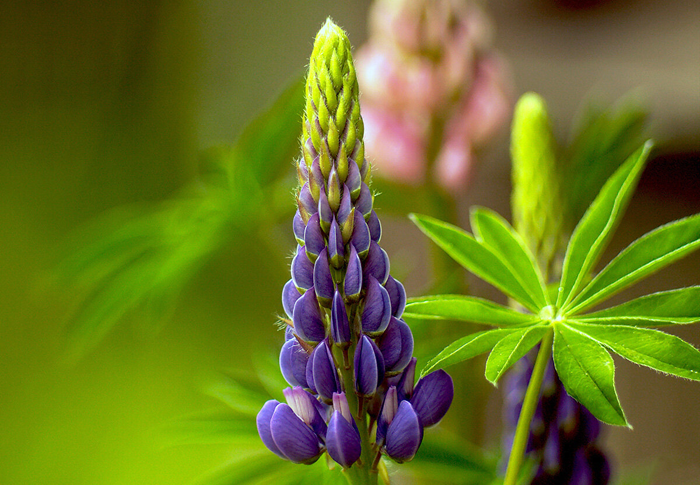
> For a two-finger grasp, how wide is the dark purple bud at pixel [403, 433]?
0.9 centimeters.
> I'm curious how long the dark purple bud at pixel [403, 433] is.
1.5 centimeters.
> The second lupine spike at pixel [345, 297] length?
10.8 centimeters.
